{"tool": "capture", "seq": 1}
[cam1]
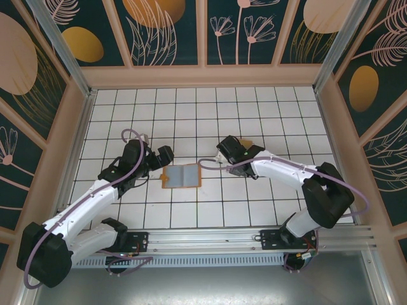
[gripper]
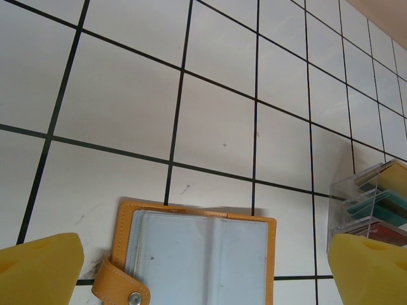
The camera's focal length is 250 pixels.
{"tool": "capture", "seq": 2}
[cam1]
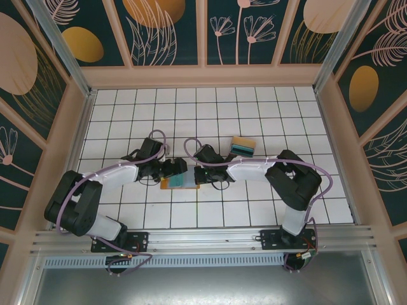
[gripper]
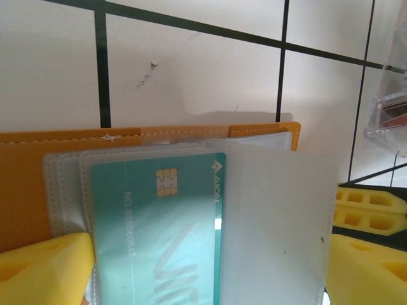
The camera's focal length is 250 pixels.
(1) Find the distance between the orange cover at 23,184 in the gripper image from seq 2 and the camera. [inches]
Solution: Approximately 3.2 inches
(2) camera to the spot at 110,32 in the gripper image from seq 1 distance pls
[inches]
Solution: Approximately 9.0 inches
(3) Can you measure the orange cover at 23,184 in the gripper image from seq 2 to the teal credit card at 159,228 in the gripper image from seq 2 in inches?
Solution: Approximately 1.9 inches
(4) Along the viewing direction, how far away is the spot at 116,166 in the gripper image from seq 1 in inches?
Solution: Approximately 8.2 inches
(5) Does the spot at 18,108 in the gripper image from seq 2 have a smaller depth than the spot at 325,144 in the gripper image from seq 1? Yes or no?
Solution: Yes
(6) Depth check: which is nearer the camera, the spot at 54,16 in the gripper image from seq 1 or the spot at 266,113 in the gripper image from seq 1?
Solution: The spot at 54,16 in the gripper image from seq 1
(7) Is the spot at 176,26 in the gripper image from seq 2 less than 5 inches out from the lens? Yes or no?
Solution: Yes
